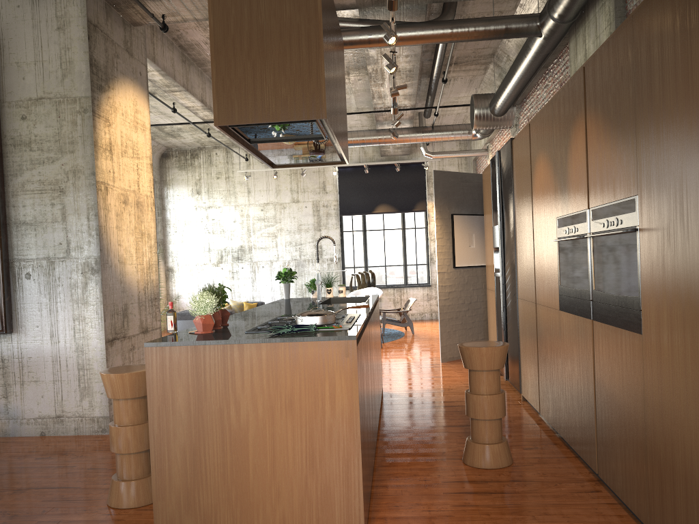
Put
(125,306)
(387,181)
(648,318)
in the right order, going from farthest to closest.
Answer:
(387,181) > (125,306) > (648,318)

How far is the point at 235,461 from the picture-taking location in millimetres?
3521

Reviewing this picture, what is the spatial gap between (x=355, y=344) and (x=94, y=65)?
4.73m

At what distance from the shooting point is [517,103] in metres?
10.6

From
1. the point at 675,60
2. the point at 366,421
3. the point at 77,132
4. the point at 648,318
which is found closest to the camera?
the point at 675,60

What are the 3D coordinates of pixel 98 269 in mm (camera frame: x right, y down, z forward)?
(-2601, -121, 6274)

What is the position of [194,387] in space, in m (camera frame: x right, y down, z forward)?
(-0.91, 0.62, 3.53)

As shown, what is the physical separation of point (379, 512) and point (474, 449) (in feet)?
3.77

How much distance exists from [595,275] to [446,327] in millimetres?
5737

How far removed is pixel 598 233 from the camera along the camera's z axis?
4107mm

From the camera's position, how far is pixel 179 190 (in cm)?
1758

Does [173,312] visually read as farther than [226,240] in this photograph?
No

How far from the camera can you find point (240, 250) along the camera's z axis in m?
17.5

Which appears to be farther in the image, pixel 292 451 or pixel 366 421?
pixel 366 421

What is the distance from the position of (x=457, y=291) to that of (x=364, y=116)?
6.48 meters

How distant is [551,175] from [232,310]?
8599mm

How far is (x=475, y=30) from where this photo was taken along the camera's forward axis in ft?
23.0

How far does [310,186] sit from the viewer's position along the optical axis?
17.3 meters

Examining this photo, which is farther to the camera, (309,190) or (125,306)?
(309,190)

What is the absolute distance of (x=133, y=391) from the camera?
431cm

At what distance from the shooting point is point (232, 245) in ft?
57.5

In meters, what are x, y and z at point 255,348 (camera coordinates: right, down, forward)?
(-0.54, 0.39, 3.49)

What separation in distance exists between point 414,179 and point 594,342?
1313 cm
